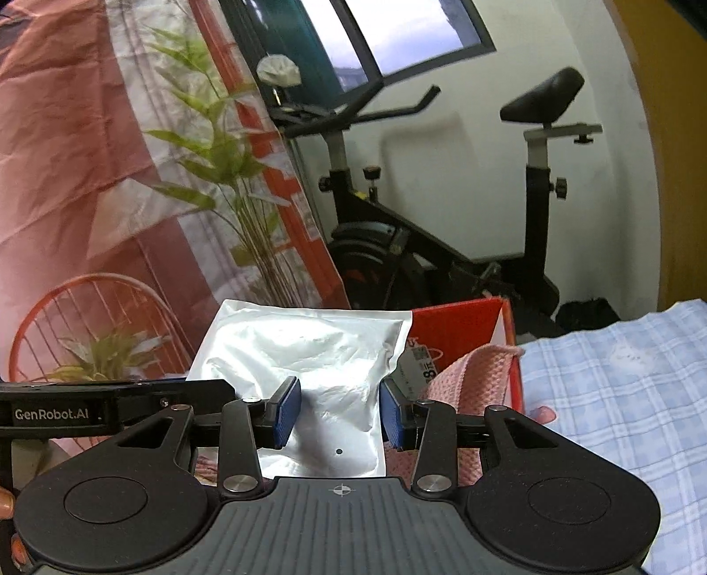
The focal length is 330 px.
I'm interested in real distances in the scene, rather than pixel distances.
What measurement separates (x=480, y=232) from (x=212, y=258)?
875 millimetres

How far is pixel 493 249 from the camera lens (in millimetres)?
1065

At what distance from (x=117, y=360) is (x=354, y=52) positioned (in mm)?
1383

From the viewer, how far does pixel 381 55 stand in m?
1.02

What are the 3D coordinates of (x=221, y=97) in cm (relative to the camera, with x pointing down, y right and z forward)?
(-56.7, -31.1, 71.0)

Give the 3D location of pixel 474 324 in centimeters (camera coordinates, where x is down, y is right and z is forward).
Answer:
(1.2, 11.0, 25.0)

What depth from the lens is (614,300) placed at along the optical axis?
2.816 ft

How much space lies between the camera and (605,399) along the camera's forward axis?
23.2cm

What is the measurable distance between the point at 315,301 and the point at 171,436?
89.6 cm

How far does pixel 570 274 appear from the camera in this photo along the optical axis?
36.70 inches

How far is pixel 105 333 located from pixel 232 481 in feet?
2.14

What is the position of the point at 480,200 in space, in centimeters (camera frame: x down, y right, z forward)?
(-37.1, 48.7, 100.5)

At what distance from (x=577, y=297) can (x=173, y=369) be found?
1.26 metres

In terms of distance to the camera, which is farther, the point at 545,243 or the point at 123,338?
the point at 545,243

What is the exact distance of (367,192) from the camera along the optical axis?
0.97 meters

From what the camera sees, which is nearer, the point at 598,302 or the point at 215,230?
the point at 215,230

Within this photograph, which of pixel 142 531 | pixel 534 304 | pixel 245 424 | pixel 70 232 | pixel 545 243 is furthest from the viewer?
pixel 534 304

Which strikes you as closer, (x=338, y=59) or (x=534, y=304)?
(x=534, y=304)

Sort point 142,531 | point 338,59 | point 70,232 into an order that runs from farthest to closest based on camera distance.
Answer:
point 338,59 > point 70,232 > point 142,531

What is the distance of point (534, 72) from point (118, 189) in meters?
1.16

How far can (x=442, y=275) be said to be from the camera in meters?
0.95

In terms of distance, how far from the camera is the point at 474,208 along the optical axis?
103.5 centimetres

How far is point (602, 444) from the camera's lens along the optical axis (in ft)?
0.64
